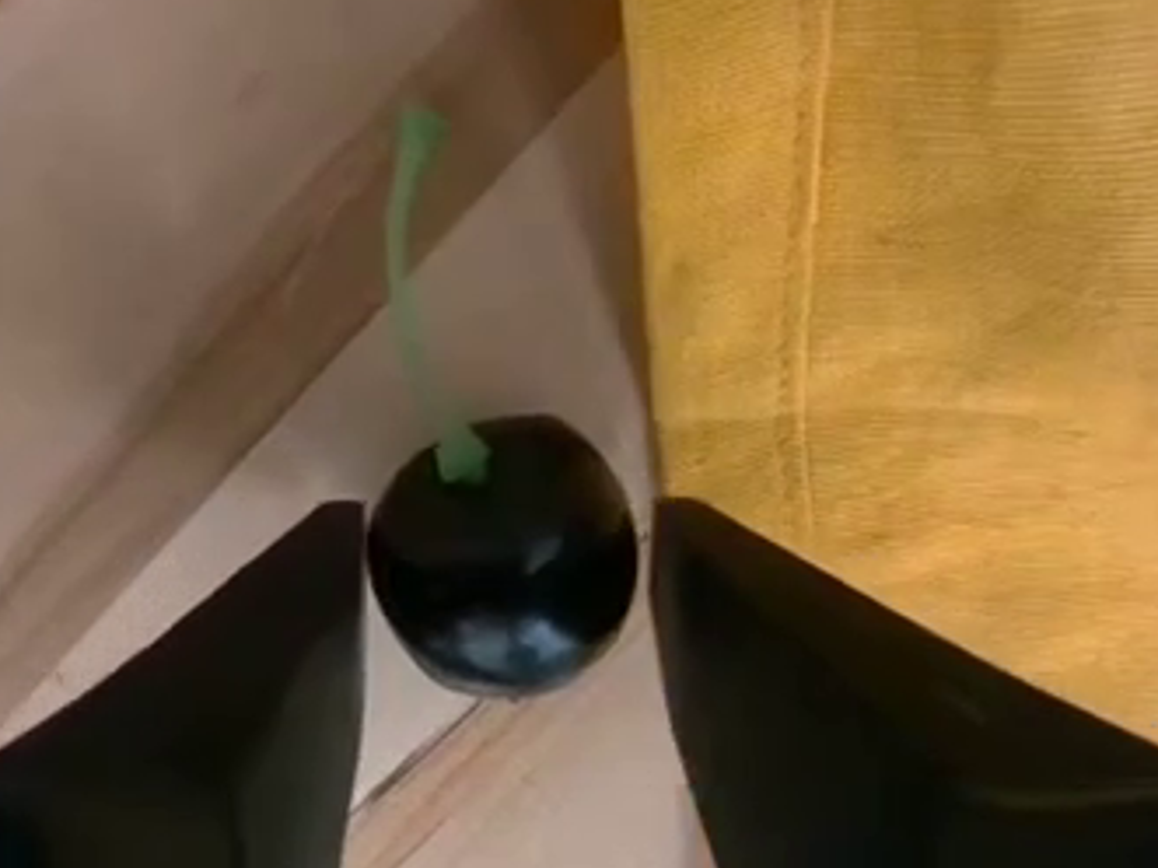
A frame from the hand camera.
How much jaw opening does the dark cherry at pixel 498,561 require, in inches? Around 0.9 inches across.
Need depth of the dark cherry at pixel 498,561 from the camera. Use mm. Looks like 98 millimeters.
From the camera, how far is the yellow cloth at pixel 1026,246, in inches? That's 3.6 inches.
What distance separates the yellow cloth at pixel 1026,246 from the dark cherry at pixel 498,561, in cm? 5.0 centimeters
